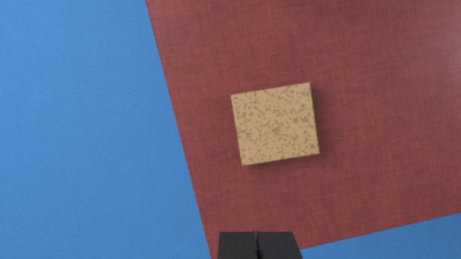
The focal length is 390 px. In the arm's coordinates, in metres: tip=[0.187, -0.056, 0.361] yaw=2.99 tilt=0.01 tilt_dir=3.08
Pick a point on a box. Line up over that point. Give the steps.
Box: pixel (275, 124)
Where the gripper would land: (236, 142)
Error right in the picture ≈ 0.045 m
Error up in the picture ≈ 0.024 m
Picture right, in the arm's axes = (cos(yaw), sin(yaw)) = (cos(2.99), sin(2.99)) = (-0.989, 0.151)
Picture up, in the arm's axes = (-sin(yaw), cos(yaw)) = (-0.151, -0.989)
Move = error right * picture right + error up * picture up = 0.045 * (-0.989, 0.151) + 0.024 * (-0.151, -0.989) = (-0.048, -0.017) m
Goal = tip + move = (0.187, -0.056) + (-0.048, -0.017) = (0.139, -0.073) m
Distance to move = sqrt((-0.048)^2 + (-0.017)^2) = 0.051 m
Lined up before the move (within 0.02 m)? 0.051 >= 0.02, so no
